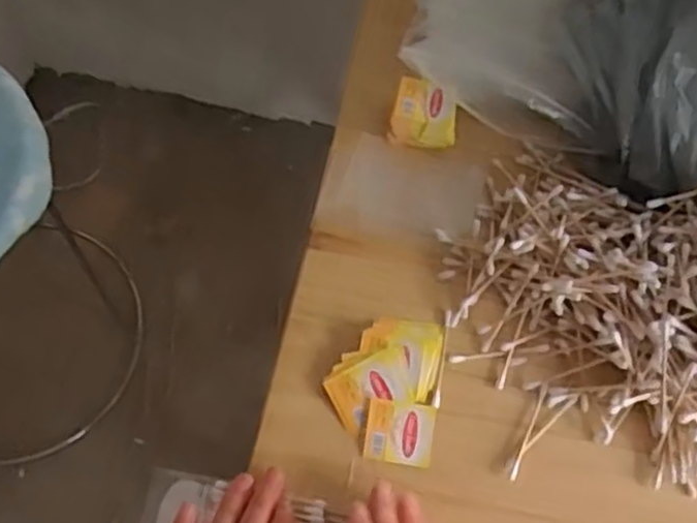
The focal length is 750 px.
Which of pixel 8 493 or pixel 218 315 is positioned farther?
pixel 218 315

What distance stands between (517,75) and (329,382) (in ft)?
0.884

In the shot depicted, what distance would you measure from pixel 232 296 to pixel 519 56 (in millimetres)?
595

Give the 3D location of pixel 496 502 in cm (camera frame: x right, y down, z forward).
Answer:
(9.3, 15.2, 47.2)

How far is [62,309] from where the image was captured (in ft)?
3.800

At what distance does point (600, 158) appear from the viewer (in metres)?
0.577

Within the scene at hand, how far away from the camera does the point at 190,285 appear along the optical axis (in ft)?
3.397

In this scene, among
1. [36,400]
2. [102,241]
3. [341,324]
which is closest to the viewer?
[341,324]

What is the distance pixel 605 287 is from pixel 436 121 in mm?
170

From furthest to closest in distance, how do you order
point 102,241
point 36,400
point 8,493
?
point 36,400
point 102,241
point 8,493

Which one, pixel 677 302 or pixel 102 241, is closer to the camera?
pixel 677 302

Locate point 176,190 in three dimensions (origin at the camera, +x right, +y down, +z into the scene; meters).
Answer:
(-0.251, -0.103, 1.088)

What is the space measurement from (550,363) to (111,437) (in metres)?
0.639

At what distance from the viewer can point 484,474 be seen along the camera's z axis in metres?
0.479

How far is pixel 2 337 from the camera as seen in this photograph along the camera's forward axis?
1071 mm

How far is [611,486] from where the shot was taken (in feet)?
1.583

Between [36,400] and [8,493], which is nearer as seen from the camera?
[8,493]

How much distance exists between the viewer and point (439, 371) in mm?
504

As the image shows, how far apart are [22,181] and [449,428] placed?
1.365 ft

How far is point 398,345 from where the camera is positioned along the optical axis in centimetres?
49.9

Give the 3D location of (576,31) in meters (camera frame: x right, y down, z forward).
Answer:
(0.161, -0.162, 0.529)

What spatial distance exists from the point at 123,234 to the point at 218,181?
0.157 meters

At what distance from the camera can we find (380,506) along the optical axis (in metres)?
0.440
